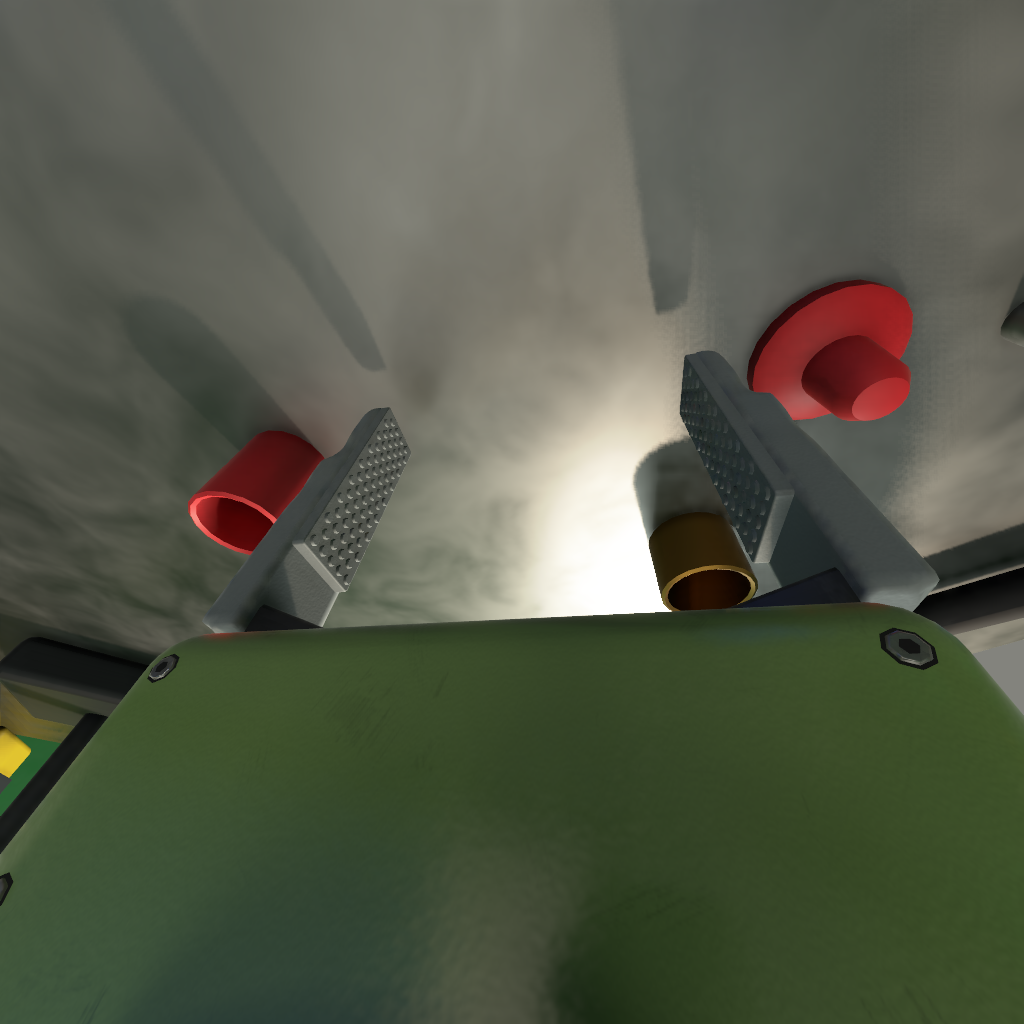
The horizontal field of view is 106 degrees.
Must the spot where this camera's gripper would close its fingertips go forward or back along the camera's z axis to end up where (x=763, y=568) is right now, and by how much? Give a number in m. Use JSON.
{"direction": "forward", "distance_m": 0.083}

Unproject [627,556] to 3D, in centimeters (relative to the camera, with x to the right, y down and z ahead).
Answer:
(6.9, 2.6, 22.6)

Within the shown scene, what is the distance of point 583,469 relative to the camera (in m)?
0.184

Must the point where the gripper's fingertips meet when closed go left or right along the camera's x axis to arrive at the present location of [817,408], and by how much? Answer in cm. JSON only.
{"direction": "right", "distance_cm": 10.8}

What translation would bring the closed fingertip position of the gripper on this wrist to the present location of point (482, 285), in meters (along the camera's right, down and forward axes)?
(-0.017, -0.042, -0.008)

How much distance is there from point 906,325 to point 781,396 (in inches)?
1.49

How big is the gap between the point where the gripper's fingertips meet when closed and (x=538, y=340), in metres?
0.028

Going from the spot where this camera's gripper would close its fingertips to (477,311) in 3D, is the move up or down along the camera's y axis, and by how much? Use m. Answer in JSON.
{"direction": "up", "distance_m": 0.036}

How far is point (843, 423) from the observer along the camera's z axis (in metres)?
0.158

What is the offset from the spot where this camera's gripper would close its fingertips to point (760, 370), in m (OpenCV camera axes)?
(0.084, -0.014, -0.002)

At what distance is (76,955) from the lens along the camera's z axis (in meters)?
0.034

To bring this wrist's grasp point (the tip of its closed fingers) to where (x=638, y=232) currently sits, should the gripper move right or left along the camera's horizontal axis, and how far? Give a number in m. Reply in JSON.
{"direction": "right", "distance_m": 0.033}

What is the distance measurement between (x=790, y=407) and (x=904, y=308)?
0.040 metres

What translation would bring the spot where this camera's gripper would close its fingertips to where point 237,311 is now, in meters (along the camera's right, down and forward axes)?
(-0.112, -0.039, 0.004)

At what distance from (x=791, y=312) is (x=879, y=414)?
1.71 inches

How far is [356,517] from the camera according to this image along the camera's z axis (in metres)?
0.116

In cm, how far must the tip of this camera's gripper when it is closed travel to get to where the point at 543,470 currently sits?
4.9

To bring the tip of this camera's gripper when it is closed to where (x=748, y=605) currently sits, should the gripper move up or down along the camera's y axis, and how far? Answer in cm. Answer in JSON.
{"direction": "down", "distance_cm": 5.3}

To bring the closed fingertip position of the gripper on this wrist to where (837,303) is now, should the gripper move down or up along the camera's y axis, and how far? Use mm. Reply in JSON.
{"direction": "up", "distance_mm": 29}

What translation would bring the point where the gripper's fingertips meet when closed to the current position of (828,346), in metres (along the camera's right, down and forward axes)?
(0.098, -0.017, -0.016)
